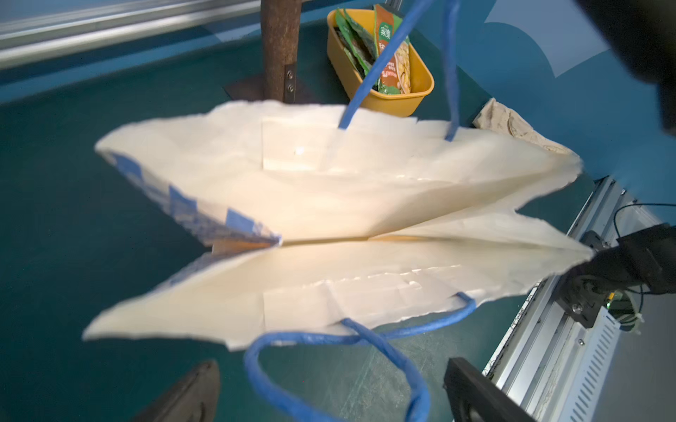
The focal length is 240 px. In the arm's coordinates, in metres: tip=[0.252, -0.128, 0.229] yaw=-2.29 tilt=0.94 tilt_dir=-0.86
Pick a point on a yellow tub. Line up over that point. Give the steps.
Yellow tub: at (400, 104)
Spot straight below the gripper: (301, 347)
Offset right in the image ≈ 0.150 m
Offset up in the image ≈ 0.361 m
Image right, in the arm's axes = (cos(yaw), sin(yaw)) = (cos(-2.29), sin(-2.29)) = (-0.659, -0.752)
Image up, in the arm's axes = (-sin(yaw), cos(yaw)) = (0.752, -0.659)
Move = offset right × image right + offset up × image up = 0.150 × (-0.659, -0.752) + 0.361 × (0.752, -0.659) = (0.173, -0.351) m
Goal = tip + move = (0.252, -0.128) + (0.173, -0.351) = (0.425, -0.479) m
Length of the move = √(0.173² + (-0.351)²) = 0.391 m
Lined up before the move (within 0.02 m)? 0.391 ≥ 0.02, so no
